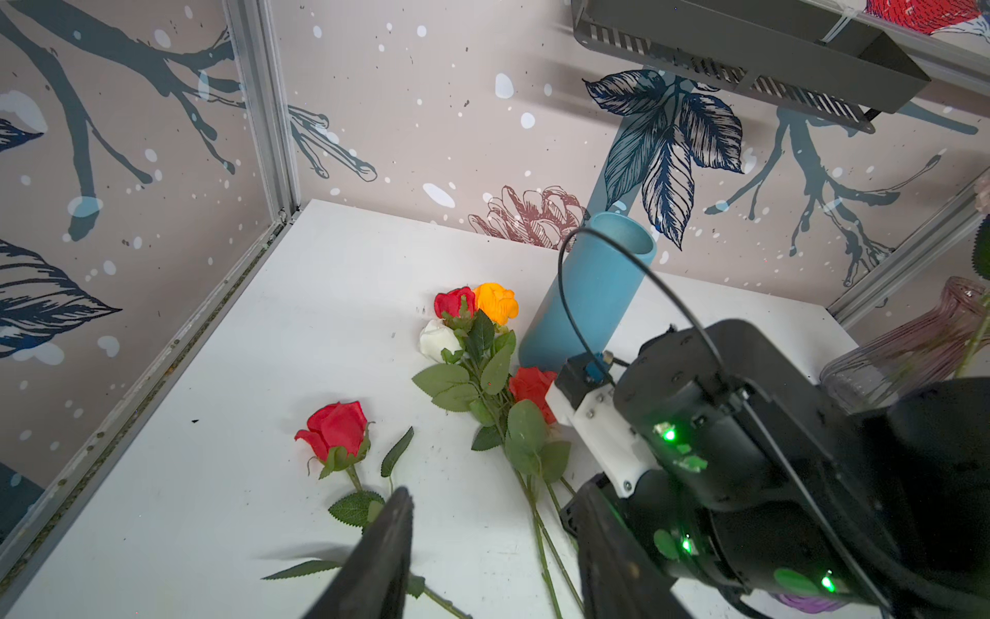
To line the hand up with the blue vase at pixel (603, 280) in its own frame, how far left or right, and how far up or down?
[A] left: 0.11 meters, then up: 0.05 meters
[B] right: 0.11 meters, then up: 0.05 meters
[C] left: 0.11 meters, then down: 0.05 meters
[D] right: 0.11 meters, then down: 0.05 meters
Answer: [D] right: 0.11 meters, then down: 0.05 meters
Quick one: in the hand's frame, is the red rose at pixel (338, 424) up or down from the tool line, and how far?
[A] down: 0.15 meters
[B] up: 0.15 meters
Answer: [A] down: 0.15 meters
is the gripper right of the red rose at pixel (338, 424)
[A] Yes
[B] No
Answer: [A] Yes
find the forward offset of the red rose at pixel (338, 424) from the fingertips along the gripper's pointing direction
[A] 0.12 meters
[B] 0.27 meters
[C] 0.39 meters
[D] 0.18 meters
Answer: [D] 0.18 meters
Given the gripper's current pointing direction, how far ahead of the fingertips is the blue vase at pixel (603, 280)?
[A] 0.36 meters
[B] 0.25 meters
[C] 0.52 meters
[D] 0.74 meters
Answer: [B] 0.25 meters
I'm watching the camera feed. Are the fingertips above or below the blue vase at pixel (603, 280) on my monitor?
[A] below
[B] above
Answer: [A] below
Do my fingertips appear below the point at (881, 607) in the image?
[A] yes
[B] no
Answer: [B] no
